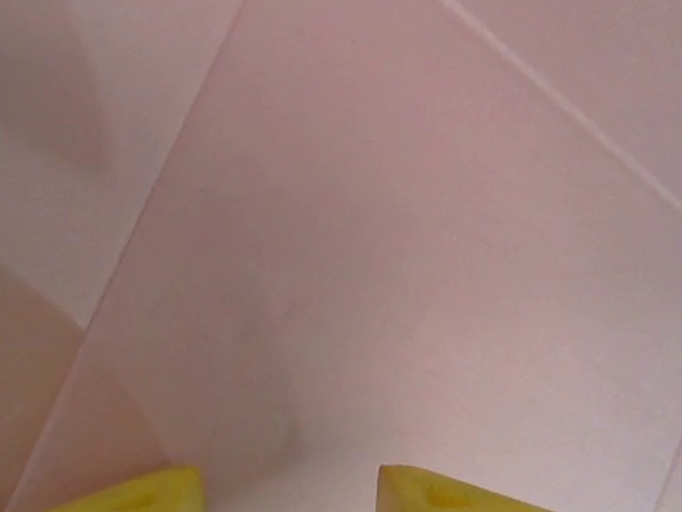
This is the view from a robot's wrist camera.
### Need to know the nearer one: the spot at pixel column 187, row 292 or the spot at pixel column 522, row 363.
the spot at pixel column 187, row 292

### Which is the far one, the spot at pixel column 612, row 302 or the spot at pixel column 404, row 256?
the spot at pixel column 612, row 302

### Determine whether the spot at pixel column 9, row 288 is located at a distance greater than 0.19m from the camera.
no

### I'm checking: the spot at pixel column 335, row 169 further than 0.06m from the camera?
yes

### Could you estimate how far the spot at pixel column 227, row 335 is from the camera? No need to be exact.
0.09m

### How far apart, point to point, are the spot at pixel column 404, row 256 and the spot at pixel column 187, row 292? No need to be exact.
0.04m

